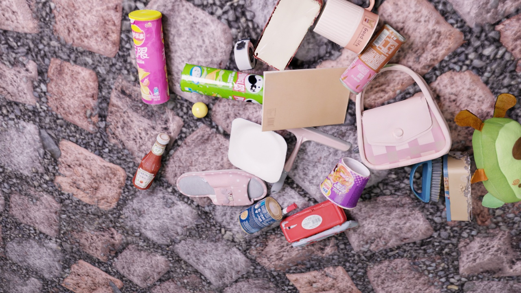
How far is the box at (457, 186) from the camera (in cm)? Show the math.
Opposite edges: (456, 151), (458, 220)
Actual size parallel to the image plane ~ 17.0 cm
Size in pixels = sqrt((458 - 456)**2 + (220 - 151)**2) = 69 px
Focal length ~ 370 px
Depth = focal length * actual size / size in pixels = 370 * 17.0 / 69 = 91.2 cm
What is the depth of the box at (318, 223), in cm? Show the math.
Opposite edges: (284, 235), (344, 212)
Actual size parallel to the image plane ~ 18.9 cm
Size in pixels = sqrt((344 - 284)**2 + (235 - 212)**2) = 64 px
Depth = focal length * actual size / size in pixels = 370 * 18.9 / 64 = 109.3 cm
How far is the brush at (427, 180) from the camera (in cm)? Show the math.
Opposite edges: (425, 161), (425, 202)
Actual size parallel to the image plane ~ 10.4 cm
Size in pixels = 202 - 161 = 41 px
Depth = focal length * actual size / size in pixels = 370 * 10.4 / 41 = 93.9 cm
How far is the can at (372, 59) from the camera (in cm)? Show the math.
Opposite edges: (396, 31), (347, 88)
Actual size parallel to the image plane ~ 16.0 cm
Size in pixels = sqrt((396 - 347)**2 + (88 - 31)**2) = 75 px
Depth = focal length * actual size / size in pixels = 370 * 16.0 / 75 = 78.9 cm
